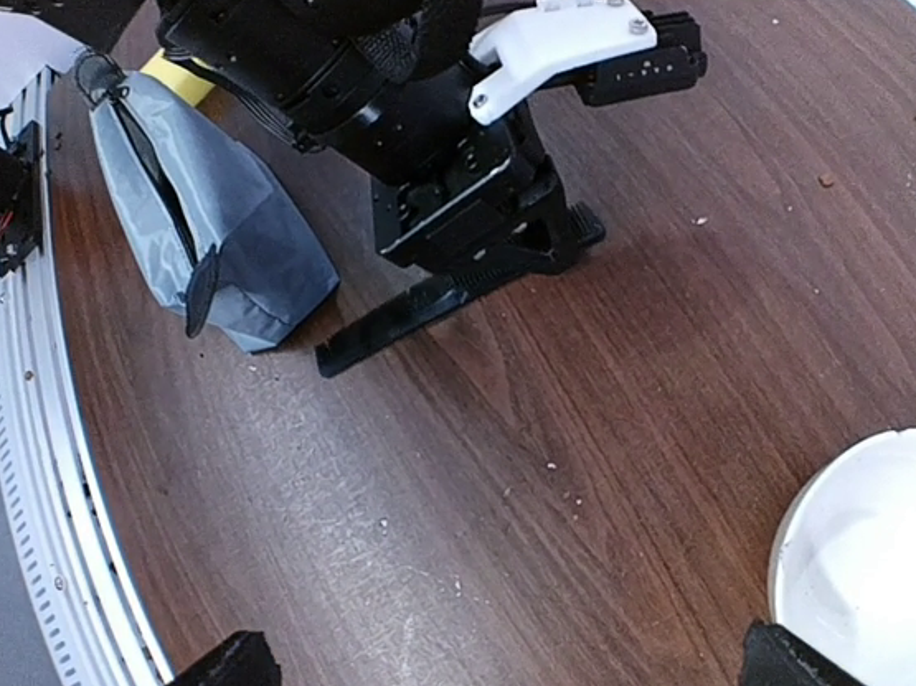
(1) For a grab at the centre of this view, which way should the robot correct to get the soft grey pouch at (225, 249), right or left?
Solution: left
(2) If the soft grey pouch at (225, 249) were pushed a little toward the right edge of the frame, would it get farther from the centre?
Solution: no
